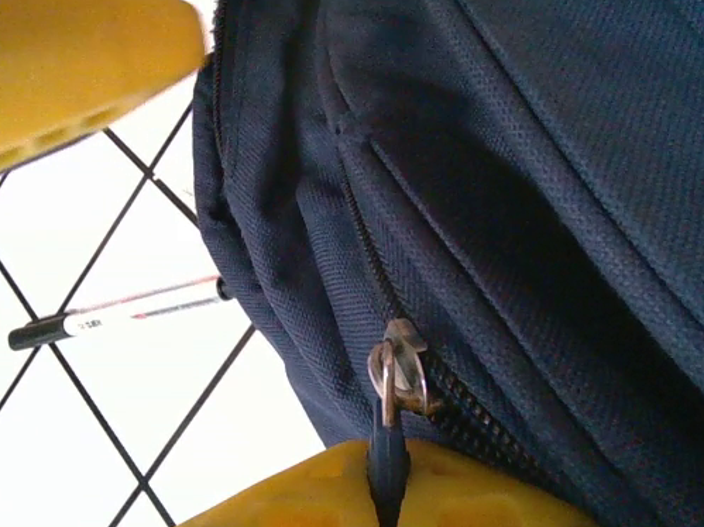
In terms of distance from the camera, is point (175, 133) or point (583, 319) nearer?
point (583, 319)

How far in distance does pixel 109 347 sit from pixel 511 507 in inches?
9.31

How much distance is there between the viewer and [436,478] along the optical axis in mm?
76

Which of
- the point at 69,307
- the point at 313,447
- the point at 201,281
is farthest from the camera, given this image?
the point at 69,307

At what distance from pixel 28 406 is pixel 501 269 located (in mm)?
277

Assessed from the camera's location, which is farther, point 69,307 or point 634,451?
point 69,307

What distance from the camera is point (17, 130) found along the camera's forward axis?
111mm

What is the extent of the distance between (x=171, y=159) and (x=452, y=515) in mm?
233

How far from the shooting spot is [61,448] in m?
0.268

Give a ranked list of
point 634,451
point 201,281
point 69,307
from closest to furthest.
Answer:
point 634,451 < point 201,281 < point 69,307

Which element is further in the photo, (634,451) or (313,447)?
(313,447)

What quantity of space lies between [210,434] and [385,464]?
16.7cm

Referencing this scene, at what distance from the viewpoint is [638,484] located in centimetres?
7.5

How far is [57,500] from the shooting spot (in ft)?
0.864

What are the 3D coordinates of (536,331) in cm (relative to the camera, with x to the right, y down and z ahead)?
(2.9, 1.1, 8.6)

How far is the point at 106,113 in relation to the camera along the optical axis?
12.6cm

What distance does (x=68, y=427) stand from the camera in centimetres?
26.7

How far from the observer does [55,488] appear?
0.870 feet

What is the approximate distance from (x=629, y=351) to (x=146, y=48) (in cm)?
11.8

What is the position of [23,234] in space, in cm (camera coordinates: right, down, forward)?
(-18.0, -1.6, 31.0)

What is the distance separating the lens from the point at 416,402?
9.4 centimetres

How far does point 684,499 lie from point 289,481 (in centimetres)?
5.4

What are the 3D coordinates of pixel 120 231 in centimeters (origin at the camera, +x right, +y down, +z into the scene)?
(-11.1, -1.5, 27.3)
